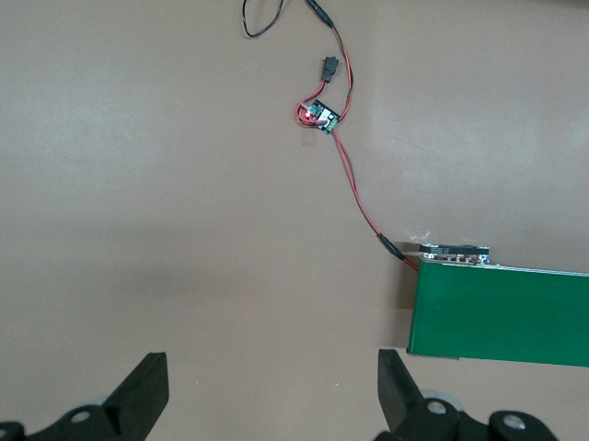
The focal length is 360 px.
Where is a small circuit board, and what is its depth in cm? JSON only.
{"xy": [317, 112], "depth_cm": 57.1}
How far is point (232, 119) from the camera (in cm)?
58.1
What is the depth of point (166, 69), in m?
0.57
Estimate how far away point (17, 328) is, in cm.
61.4
